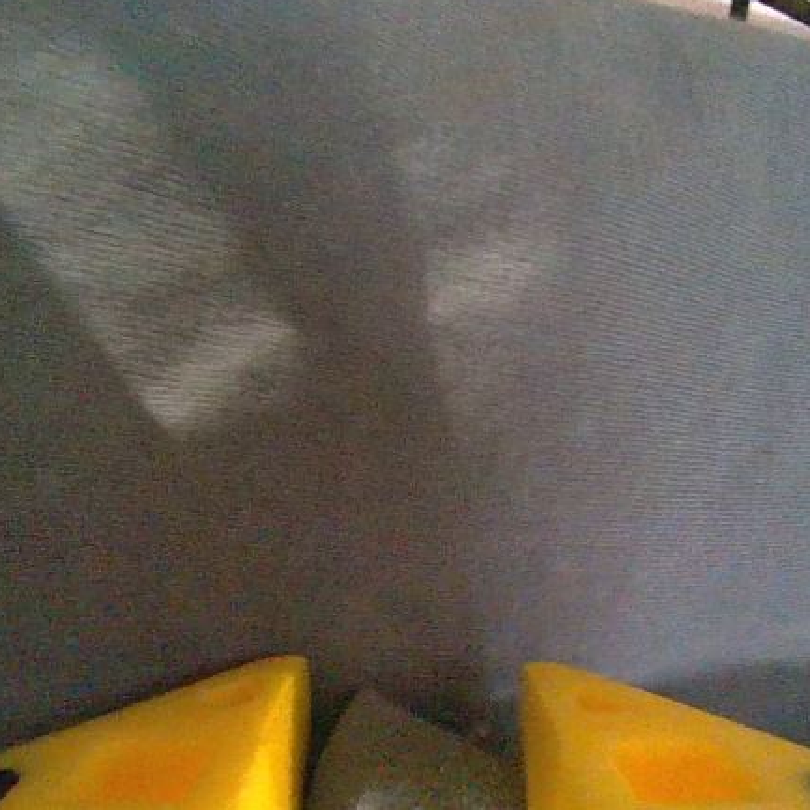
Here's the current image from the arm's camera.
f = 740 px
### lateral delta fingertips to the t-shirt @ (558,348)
Right: 2.1 cm

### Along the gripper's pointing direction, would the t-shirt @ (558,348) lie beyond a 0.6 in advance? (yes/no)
Yes

